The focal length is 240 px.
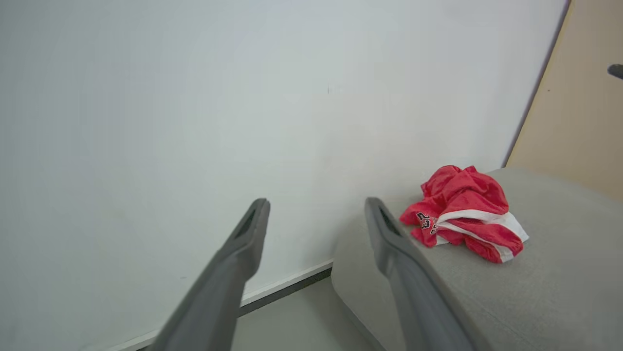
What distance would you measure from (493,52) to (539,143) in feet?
1.615

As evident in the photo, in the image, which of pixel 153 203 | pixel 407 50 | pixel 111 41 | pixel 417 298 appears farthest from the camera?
pixel 407 50

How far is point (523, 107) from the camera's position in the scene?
1.242 m

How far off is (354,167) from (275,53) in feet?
1.246

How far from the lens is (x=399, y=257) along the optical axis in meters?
0.077

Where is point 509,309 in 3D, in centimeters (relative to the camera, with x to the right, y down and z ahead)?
(30.9, 19.7, 36.0)

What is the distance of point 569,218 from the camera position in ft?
1.795

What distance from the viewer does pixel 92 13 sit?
0.294 meters

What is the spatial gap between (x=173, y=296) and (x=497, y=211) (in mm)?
712

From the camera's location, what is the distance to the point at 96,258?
16.21 inches

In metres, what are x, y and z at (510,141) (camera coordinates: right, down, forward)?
(1.150, -0.254, 1.354)

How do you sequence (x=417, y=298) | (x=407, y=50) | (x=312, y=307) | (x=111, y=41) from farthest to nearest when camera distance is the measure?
1. (x=312, y=307)
2. (x=407, y=50)
3. (x=111, y=41)
4. (x=417, y=298)

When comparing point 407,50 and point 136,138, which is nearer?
point 136,138

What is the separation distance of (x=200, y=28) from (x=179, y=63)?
0.212ft

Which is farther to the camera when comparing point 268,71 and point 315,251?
point 315,251

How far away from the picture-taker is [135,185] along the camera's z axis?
0.404m

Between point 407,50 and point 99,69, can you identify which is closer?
point 99,69

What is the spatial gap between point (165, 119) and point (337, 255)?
19.57 inches

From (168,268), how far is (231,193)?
20.9 cm

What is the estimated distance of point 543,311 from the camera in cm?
34.7

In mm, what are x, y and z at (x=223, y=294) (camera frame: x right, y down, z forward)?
(-25, 31, 65)

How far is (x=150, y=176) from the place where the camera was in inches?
16.18

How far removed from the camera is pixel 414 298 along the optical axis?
0.220 feet
